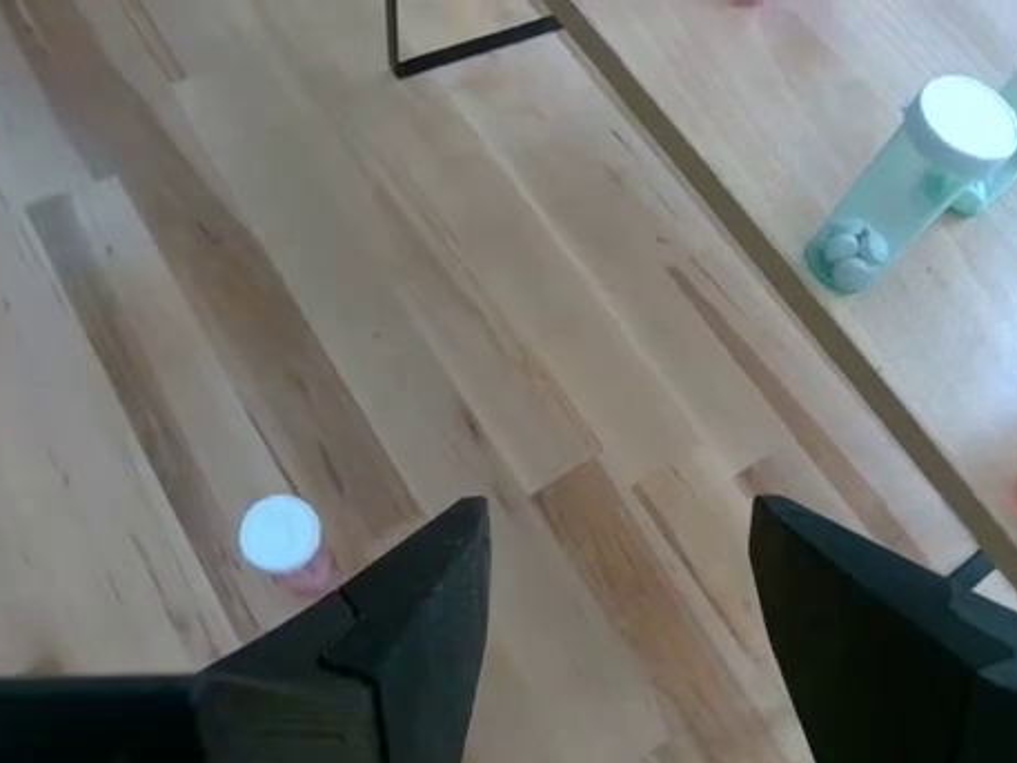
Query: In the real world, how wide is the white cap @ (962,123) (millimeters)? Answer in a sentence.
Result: The real-world width of the white cap @ (962,123) is close to 25 mm.
